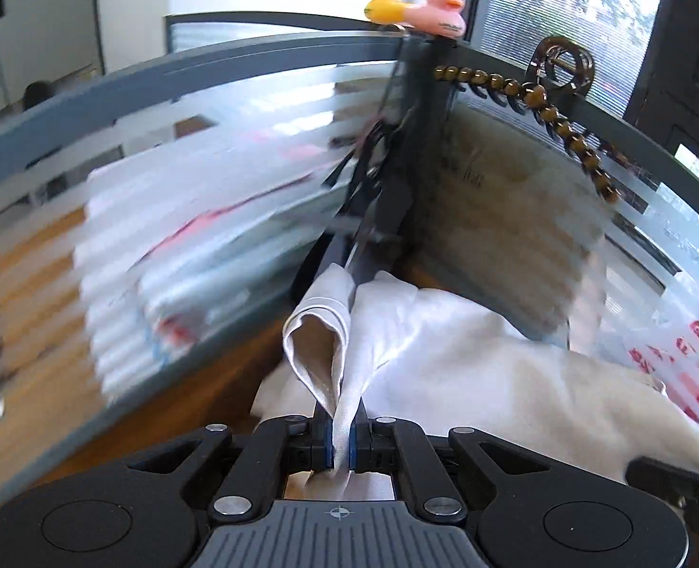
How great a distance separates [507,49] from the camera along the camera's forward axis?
2.917 ft

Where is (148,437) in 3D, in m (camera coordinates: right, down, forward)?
(-0.153, 0.114, 0.220)

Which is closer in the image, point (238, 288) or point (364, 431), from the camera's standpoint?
point (364, 431)

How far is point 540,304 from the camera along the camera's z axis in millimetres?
266

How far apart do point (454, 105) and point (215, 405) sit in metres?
0.305

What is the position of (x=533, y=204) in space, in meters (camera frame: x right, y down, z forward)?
(0.136, -0.061, 0.234)

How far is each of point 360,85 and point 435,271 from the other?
0.619 ft

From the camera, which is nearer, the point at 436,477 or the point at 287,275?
the point at 436,477

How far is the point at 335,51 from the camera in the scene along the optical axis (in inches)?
6.55

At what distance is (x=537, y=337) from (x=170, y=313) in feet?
0.964

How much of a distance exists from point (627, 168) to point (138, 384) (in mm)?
364

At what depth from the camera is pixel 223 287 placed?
0.239 metres

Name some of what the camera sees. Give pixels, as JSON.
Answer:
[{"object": "garment", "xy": [463, 365]}]

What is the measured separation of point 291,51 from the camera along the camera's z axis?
0.150 m

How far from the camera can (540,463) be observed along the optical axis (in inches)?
2.63

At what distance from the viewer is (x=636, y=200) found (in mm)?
170

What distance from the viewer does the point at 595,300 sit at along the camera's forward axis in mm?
226

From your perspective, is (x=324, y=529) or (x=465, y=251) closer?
(x=324, y=529)
